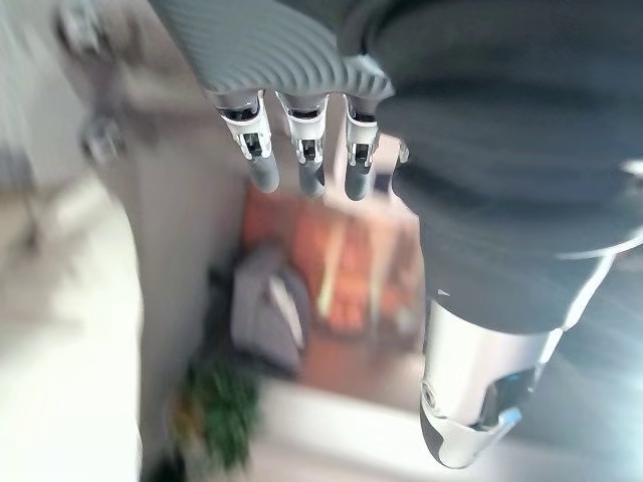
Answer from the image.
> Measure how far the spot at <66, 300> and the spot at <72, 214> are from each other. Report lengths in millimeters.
217 millimeters
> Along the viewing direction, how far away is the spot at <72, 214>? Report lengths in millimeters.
620 millimeters
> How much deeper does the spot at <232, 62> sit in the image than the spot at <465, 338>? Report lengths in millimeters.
51 millimeters
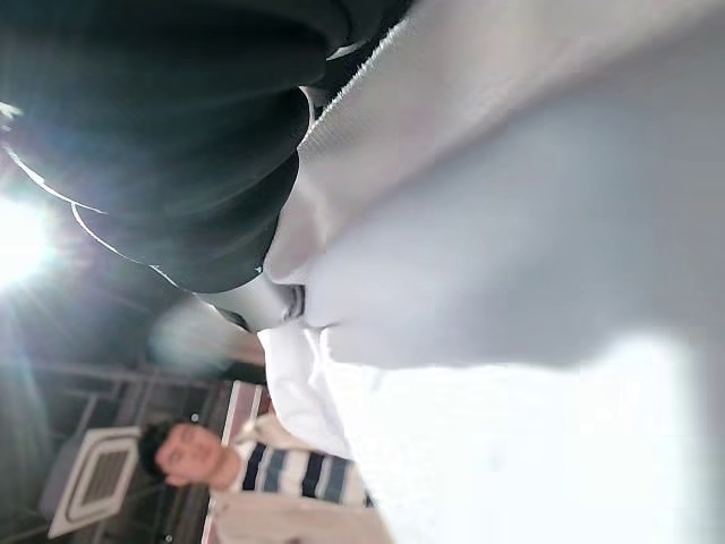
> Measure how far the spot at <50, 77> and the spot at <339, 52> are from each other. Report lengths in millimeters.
54 millimeters
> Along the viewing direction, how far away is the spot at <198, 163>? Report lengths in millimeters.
65 millimeters
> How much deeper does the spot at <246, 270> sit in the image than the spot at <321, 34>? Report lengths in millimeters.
43 millimeters
